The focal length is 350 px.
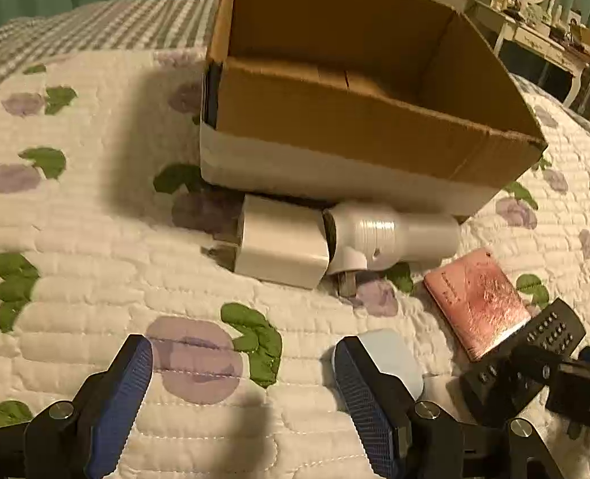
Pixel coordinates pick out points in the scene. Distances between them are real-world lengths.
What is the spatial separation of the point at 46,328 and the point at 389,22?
0.365 m

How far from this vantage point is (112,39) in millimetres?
315

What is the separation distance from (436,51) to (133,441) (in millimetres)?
405

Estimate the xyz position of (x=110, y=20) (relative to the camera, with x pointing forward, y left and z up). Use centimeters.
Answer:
(35.9, 23.8, 30.8)

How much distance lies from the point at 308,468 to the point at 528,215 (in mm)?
295

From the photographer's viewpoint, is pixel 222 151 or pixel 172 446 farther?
pixel 222 151

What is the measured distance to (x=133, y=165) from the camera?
224 mm

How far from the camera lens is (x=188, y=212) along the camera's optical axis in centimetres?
21.6

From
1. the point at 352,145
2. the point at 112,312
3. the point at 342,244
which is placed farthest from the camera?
the point at 342,244

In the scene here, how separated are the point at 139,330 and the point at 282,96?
0.127 metres

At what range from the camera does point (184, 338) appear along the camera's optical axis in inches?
5.99

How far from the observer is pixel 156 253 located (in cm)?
17.9

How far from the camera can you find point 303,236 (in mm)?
202

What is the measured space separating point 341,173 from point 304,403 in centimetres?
12.5

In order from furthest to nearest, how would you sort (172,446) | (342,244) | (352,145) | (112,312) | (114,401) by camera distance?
(342,244)
(352,145)
(112,312)
(172,446)
(114,401)

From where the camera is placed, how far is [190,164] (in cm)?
23.9

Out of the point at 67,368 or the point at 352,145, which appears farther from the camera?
the point at 352,145

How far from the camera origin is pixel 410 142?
177 millimetres

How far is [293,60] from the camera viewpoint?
1.057ft

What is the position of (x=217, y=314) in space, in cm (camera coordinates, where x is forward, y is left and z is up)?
(16.9, 3.8, -3.8)

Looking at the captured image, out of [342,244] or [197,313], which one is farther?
[342,244]

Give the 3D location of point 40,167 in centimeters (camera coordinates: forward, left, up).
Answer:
(19.1, 17.3, 5.3)

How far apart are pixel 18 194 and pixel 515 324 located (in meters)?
0.344
